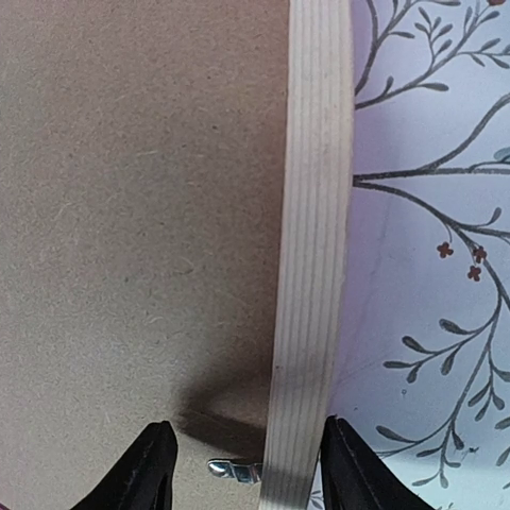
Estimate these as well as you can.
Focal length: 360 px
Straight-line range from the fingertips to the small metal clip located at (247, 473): 3 centimetres.
